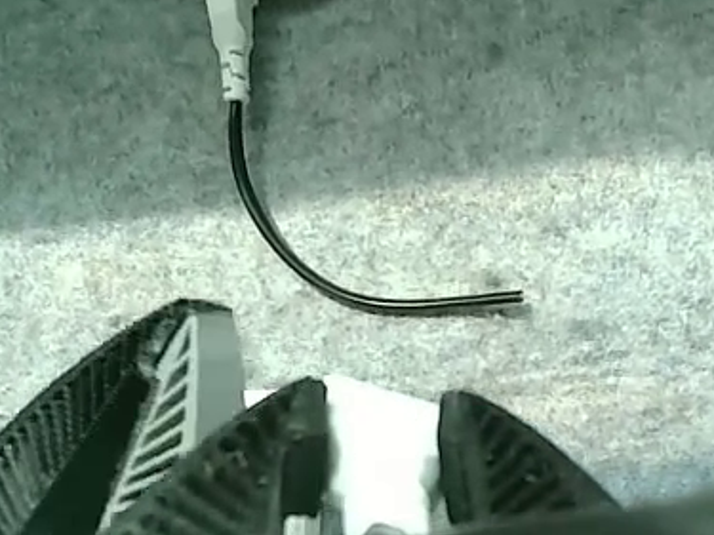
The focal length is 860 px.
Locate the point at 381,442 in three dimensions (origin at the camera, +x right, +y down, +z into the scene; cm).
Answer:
(0.3, 2.4, 12.0)

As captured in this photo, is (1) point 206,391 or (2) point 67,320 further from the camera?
(2) point 67,320

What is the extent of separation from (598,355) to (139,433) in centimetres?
13.9

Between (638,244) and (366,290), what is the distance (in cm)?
8.3

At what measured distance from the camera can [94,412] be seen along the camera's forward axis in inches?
6.36

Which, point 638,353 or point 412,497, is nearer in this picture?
point 412,497

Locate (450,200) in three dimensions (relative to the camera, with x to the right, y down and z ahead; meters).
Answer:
(0.028, -0.020, 0.260)

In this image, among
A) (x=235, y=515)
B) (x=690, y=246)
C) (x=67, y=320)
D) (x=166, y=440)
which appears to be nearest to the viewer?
(x=235, y=515)

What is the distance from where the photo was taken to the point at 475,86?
0.857 ft

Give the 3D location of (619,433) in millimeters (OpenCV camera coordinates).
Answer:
(76, 48, 246)

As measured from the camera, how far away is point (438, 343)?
258mm

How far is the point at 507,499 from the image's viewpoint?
0.10 m

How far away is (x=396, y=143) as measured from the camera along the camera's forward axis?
26.5cm

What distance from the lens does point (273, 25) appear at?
27.6 centimetres

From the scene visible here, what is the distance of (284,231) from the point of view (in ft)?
0.88

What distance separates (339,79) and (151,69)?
0.06 meters

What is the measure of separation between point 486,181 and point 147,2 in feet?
0.41

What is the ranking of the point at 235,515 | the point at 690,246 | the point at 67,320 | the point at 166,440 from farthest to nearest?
the point at 67,320 → the point at 690,246 → the point at 166,440 → the point at 235,515

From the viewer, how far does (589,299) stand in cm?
25.0

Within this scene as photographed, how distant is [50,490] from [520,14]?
0.616 ft

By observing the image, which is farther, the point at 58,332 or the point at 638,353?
the point at 58,332

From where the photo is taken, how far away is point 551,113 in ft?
0.84

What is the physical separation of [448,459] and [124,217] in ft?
0.61
